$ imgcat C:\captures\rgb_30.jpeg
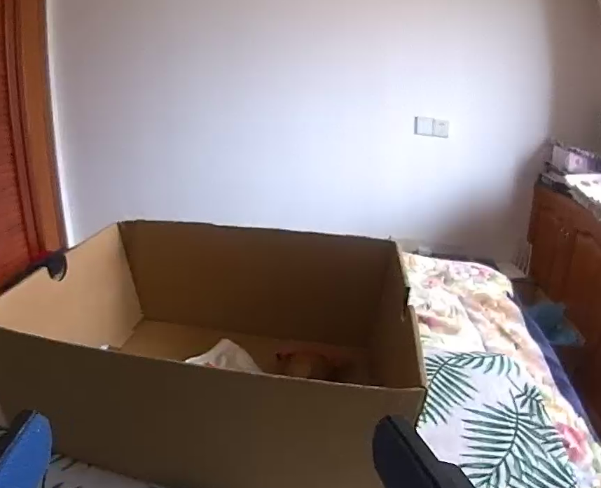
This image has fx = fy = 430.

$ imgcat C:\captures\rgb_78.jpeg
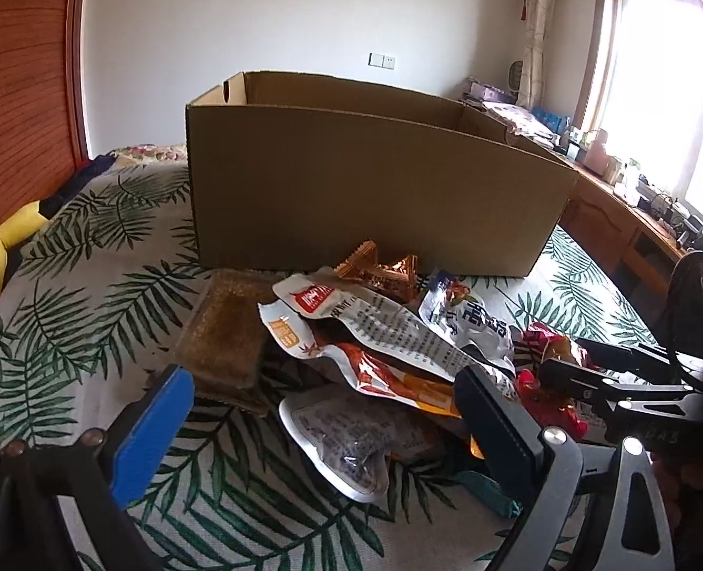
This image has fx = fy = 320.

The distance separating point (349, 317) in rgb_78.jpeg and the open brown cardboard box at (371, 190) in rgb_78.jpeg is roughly 0.08 m.
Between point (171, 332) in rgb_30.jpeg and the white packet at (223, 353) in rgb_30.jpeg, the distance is 0.12 m.
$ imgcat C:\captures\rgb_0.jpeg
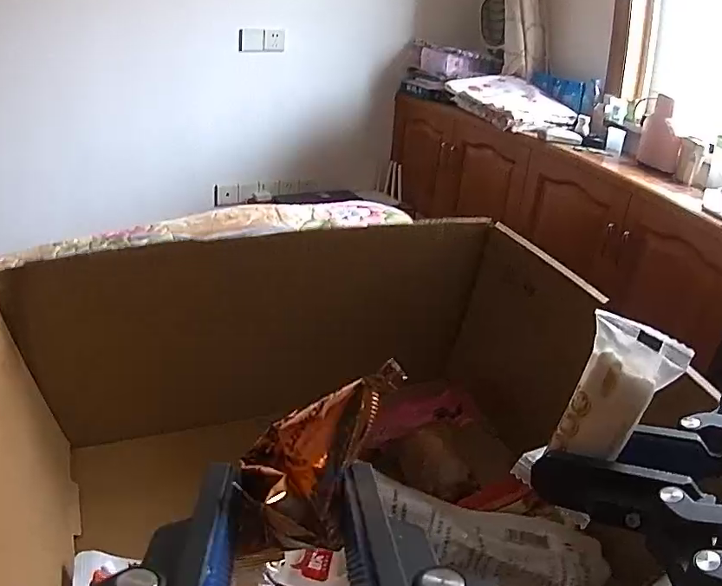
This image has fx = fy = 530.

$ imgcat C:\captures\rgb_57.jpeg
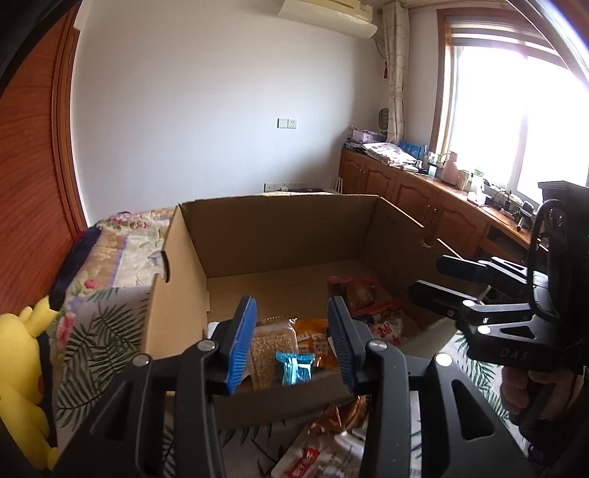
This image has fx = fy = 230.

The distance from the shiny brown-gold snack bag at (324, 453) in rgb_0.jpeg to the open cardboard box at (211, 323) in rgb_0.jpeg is 0.18 m.
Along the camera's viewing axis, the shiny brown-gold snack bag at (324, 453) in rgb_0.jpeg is 0.12 m out.
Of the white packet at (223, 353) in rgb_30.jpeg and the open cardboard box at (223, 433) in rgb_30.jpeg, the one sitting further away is the white packet.
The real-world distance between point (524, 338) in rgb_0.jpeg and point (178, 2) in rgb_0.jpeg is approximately 1.74 m.
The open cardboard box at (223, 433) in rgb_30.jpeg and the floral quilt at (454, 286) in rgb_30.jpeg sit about 1.11 m from each other.
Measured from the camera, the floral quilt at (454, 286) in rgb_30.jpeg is 1.22 m away.
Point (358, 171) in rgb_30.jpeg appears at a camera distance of 2.05 m.
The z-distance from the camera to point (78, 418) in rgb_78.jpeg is 0.12 m.
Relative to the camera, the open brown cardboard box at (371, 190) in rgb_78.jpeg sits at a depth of 0.20 m.
